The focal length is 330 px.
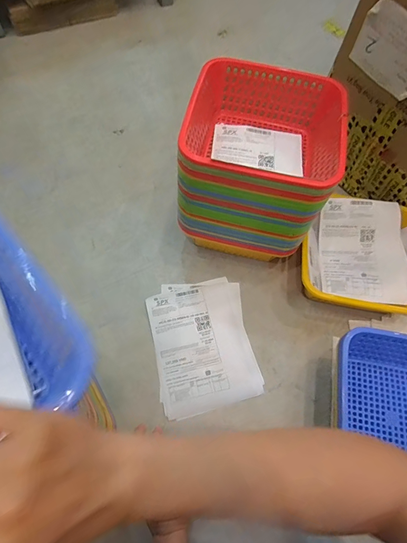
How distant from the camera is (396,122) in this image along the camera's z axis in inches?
22.17

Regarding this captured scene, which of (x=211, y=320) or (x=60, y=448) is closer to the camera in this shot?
(x=60, y=448)

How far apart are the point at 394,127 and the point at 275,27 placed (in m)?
0.645

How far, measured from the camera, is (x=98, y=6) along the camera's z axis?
3.205 ft

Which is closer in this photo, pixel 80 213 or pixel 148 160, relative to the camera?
pixel 80 213

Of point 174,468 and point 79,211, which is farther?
point 79,211

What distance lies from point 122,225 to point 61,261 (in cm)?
13.7

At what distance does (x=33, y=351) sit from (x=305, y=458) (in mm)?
216

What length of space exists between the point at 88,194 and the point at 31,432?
24.53 inches

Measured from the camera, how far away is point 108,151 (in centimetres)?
77.6

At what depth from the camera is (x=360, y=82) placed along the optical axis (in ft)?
1.909

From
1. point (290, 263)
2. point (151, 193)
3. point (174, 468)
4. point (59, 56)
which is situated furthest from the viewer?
point (59, 56)

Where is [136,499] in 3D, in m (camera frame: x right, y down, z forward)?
(-0.038, 0.130, 0.189)

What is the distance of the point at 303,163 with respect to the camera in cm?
53.9

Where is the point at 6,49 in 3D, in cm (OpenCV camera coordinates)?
(-55.5, -62.6, 93.2)

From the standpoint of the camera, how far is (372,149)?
632 mm

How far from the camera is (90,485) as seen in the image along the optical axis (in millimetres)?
175

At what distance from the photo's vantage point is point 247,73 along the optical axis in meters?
0.525

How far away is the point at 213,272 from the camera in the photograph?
645 millimetres

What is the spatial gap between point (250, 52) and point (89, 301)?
932mm

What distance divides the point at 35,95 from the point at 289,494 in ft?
3.256

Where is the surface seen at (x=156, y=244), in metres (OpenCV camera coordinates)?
(-0.095, -0.055, 0.666)

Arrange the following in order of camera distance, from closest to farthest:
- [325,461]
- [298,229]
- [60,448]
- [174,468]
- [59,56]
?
1. [60,448]
2. [174,468]
3. [325,461]
4. [298,229]
5. [59,56]
